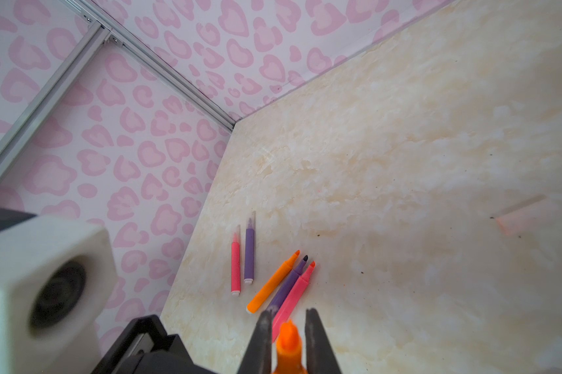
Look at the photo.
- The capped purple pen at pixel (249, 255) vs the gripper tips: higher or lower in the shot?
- Higher
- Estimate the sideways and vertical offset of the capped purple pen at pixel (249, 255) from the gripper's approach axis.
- 0.063 m to the left, then 0.179 m down
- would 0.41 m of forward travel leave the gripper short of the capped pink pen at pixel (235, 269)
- No
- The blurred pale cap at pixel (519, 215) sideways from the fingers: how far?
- 0.202 m to the right
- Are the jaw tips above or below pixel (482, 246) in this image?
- Below
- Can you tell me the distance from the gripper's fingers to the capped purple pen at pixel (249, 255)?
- 0.315 m
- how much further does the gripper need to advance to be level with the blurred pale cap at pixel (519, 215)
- 0.099 m
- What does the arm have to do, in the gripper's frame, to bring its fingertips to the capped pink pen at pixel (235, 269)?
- 0.091 m to the left, then 0.207 m down, then 0.248 m forward
